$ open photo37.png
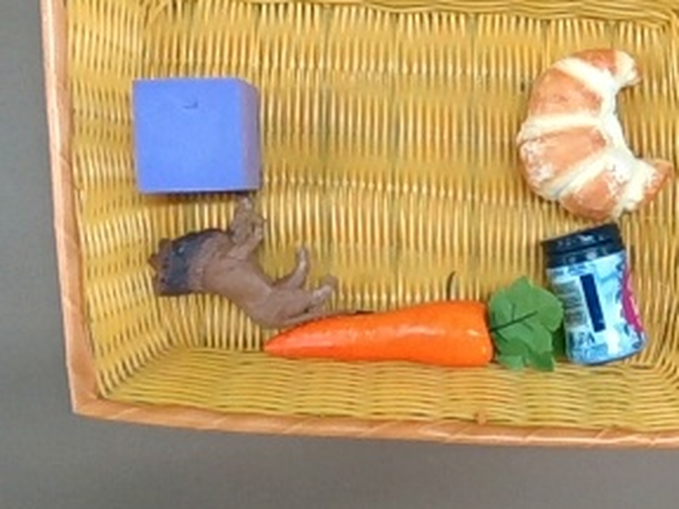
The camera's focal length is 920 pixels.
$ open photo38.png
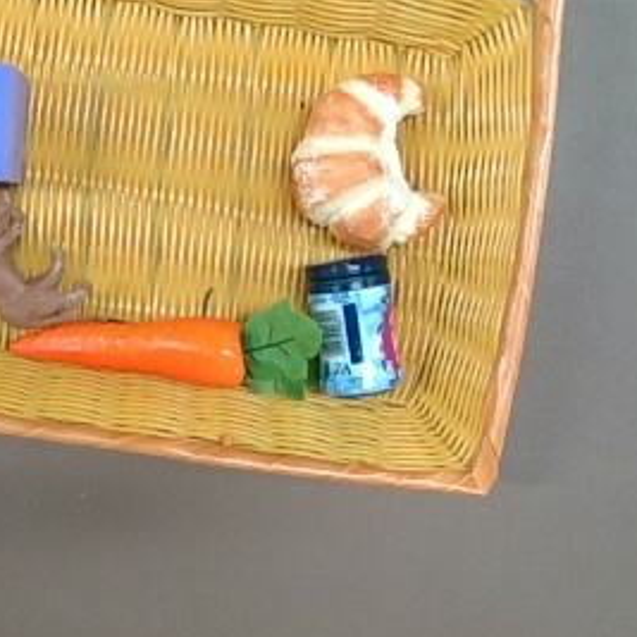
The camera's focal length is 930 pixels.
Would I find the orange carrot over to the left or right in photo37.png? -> right
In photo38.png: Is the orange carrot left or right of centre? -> left
